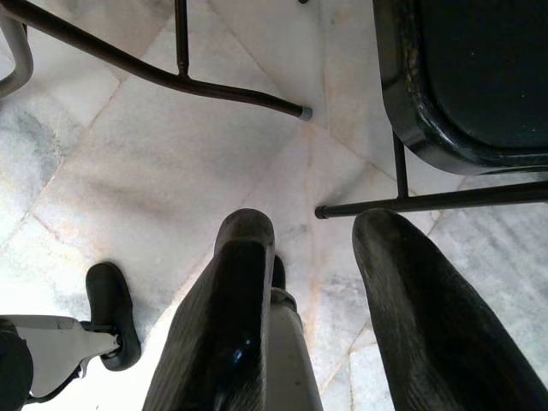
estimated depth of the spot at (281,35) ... 64.8 centimeters.
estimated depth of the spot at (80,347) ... 44.6 centimeters.
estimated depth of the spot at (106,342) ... 54.7 centimeters.
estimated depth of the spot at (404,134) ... 25.3 centimeters.
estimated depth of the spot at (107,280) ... 61.0 centimeters.
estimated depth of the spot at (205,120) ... 64.3 centimeters.
